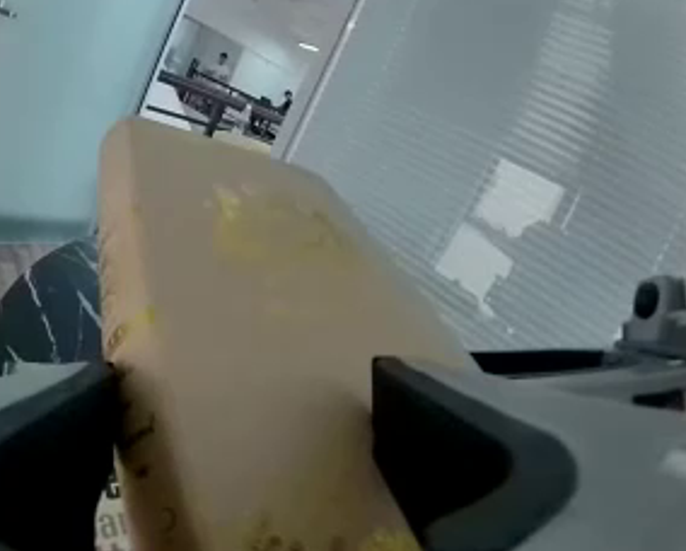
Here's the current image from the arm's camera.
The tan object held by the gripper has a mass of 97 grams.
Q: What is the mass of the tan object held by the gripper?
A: 97 grams
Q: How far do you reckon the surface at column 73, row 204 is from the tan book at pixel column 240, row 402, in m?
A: 1.821
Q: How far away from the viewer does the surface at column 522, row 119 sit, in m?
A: 0.740
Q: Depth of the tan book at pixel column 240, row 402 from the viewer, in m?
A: 0.092
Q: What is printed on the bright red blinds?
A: The blinds aren't red; they are grey, and no print can be made out on them.
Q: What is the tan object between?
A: The two gripper jaws
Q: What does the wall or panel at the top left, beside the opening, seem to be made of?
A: Possibly frosted glass or painted wall
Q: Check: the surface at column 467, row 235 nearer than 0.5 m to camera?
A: no
